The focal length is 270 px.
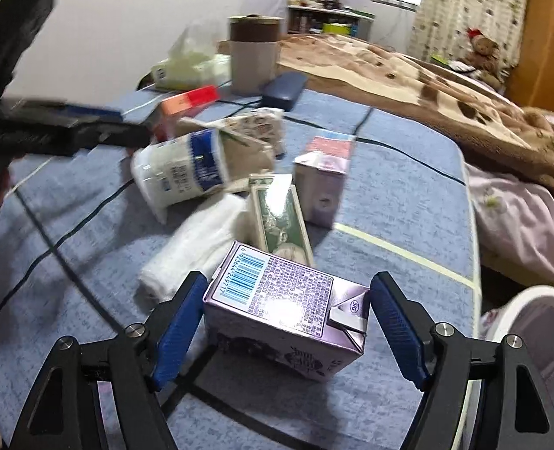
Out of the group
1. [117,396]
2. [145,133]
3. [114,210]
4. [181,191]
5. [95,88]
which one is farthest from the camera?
[95,88]

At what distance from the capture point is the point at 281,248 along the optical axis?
155 mm

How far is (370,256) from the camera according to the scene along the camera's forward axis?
0.203 m

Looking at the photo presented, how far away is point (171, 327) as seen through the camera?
0.254 feet

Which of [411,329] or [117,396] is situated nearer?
[117,396]

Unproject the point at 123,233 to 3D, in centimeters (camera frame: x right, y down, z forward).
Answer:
(-13.4, 0.9, 20.4)

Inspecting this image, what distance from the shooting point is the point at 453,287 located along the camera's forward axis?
182 millimetres

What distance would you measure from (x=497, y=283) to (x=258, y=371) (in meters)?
1.007

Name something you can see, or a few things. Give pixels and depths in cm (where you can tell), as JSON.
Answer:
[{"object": "purple milk carton", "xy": [288, 311], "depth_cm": 10.2}, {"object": "pink carton", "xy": [327, 177], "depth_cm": 18.1}, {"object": "green carton", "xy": [284, 225], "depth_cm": 16.4}, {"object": "white trash bin", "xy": [552, 372]}, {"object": "white wad", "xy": [202, 246], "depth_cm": 17.2}, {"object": "cup", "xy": [180, 173], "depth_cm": 17.8}]

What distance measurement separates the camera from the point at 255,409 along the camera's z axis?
12.4cm

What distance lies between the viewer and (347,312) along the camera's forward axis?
10.7cm

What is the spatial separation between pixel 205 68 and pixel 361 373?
0.468 m

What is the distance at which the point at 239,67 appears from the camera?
1.221 feet

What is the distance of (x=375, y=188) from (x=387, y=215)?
40 mm

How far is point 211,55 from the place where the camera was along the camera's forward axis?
15.13 inches

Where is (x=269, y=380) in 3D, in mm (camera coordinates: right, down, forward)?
(-5, 92, 137)

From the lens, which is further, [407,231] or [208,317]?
[407,231]

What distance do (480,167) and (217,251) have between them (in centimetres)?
54.8
